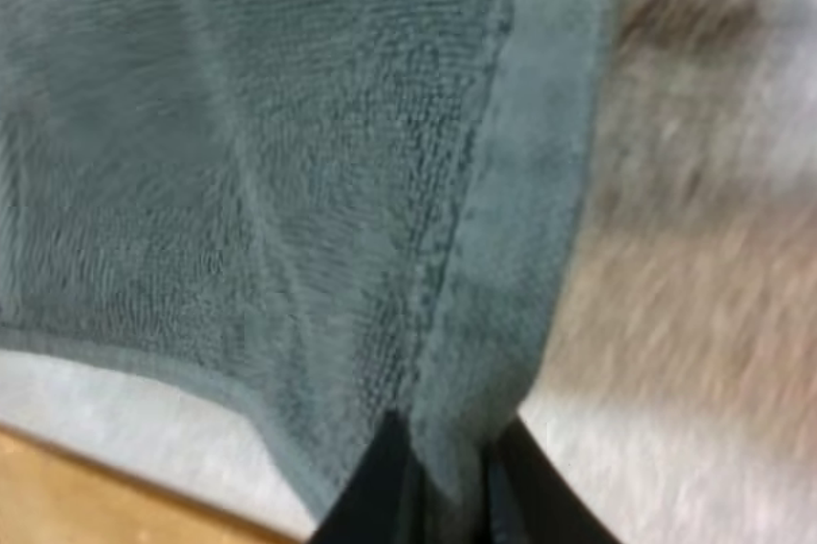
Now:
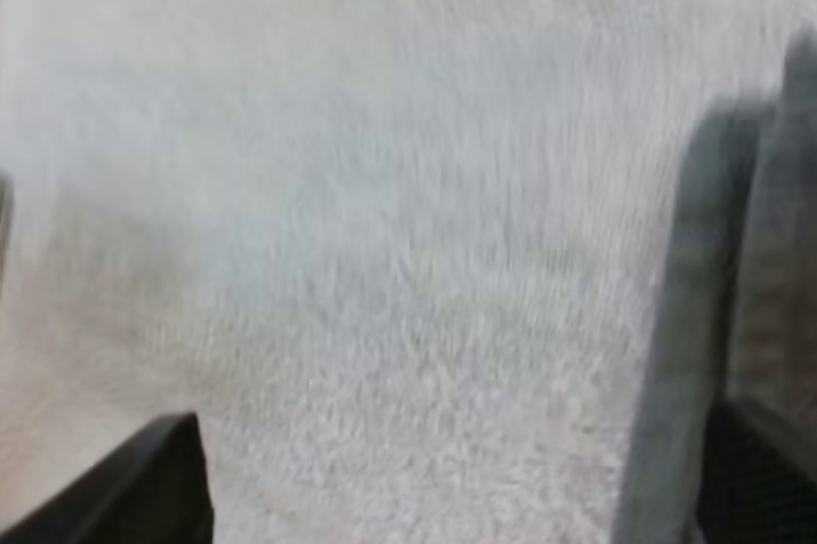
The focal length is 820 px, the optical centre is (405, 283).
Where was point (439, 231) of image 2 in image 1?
out of view
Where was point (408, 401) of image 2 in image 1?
out of view
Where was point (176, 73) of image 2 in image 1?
out of view
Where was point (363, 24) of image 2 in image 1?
out of view
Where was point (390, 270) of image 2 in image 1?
out of view
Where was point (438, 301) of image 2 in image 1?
out of view
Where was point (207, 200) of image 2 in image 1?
out of view
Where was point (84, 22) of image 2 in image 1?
out of view
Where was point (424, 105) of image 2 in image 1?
out of view
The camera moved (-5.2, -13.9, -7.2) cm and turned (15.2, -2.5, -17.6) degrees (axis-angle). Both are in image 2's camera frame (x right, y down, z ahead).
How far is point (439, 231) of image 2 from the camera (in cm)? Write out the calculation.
In image 1: out of view, so can't triangulate
Estimated depth ~ 30.0 cm
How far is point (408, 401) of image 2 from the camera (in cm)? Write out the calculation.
In image 1: out of view, so can't triangulate
Estimated depth ~ 30.6 cm
